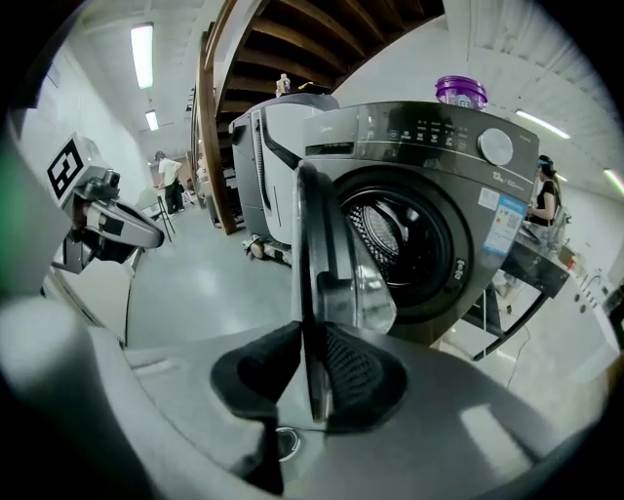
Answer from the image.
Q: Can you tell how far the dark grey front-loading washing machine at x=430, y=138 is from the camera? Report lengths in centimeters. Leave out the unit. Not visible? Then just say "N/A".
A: 19.0
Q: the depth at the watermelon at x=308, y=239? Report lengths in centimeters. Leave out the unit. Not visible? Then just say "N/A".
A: N/A
